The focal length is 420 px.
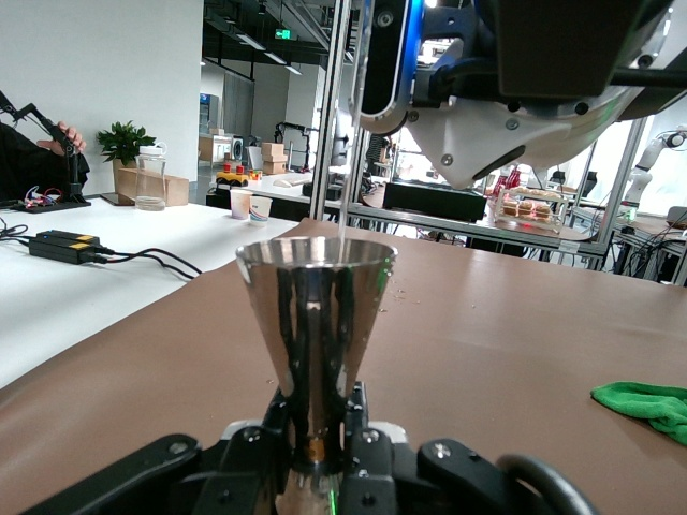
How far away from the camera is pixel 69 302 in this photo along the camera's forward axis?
24.38 inches

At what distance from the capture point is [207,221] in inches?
49.77

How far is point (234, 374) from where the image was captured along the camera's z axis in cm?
48.2

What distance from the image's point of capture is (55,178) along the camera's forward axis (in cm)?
126.2

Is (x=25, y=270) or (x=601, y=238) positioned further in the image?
(x=601, y=238)

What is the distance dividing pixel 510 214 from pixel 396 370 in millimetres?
1839

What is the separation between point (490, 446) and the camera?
42.0cm

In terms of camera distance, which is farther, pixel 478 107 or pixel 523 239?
pixel 523 239

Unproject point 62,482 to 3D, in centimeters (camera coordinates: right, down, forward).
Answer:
(-21.3, 16.5, 31.0)

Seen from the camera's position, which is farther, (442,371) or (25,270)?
(25,270)

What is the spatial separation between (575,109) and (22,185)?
1535 millimetres

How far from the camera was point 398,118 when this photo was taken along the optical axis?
0.699 feet

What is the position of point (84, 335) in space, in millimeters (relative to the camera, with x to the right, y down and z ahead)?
(-338, 95, 532)

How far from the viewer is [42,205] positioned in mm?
1121

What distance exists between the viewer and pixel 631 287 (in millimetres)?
1161

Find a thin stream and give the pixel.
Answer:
(345,196)

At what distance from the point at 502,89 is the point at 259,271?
12.1cm

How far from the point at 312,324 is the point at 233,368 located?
1.383ft
